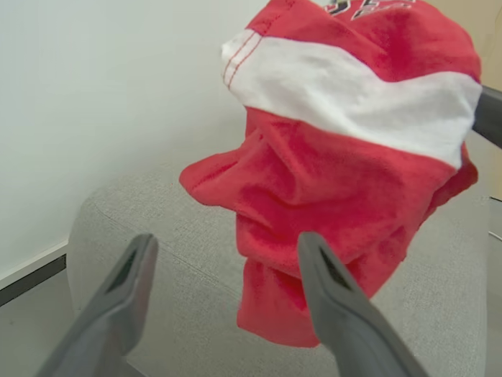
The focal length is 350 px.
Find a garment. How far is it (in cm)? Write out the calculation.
Position in the image: (351, 73)
Edges: (236, 239), (439, 12)
Size in pixels = √((439 - 236)² + (239 - 12)²) = 305 px
True size ≈ 14.3 cm
Depth = focal length × true size / size in pixels = 350 × 14.3 / 305 = 16.4 cm
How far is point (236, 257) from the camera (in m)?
0.42
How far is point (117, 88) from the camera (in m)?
0.74
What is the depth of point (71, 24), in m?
0.60
